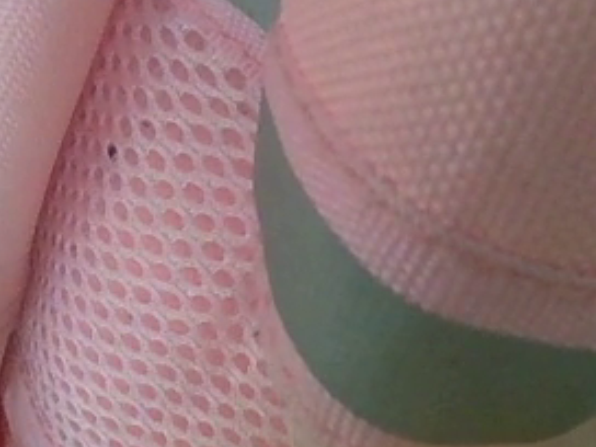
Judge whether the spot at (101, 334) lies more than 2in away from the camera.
Yes
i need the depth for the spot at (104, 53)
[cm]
Around 8.8cm
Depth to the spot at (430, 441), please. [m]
Around 0.065m
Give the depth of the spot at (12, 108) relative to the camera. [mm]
Around 90mm
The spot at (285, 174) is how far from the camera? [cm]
Around 6.2cm
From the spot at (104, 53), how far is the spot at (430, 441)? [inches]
Around 2.0in
